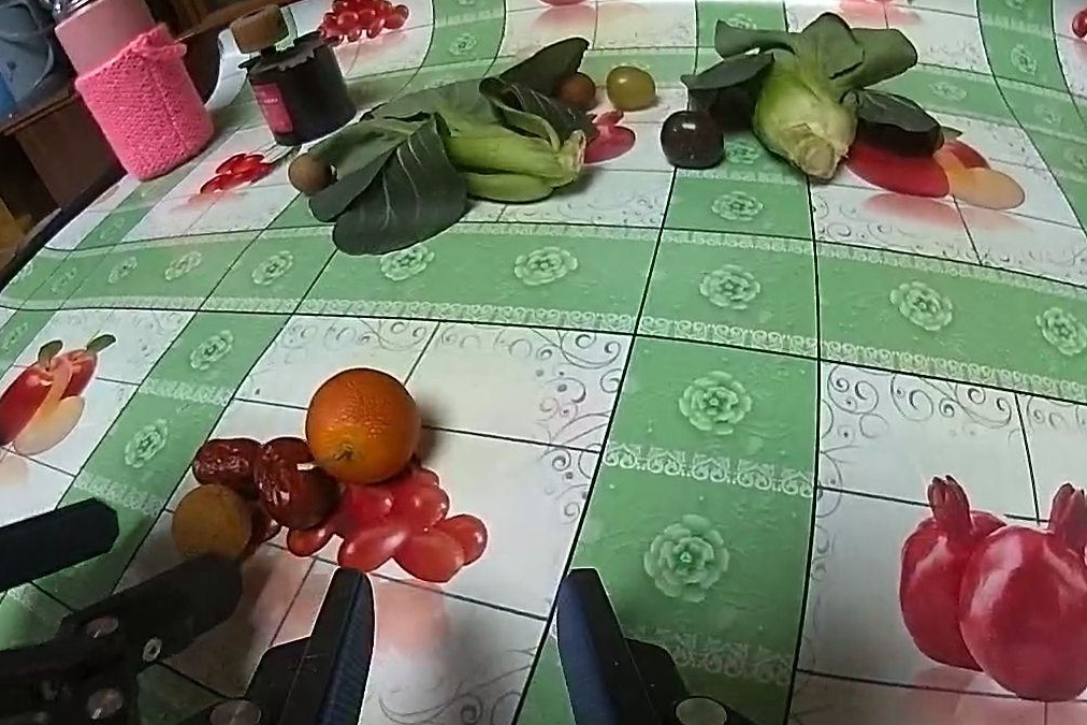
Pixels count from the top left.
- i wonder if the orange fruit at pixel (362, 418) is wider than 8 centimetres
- No
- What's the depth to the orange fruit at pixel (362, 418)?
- About 17.3 centimetres
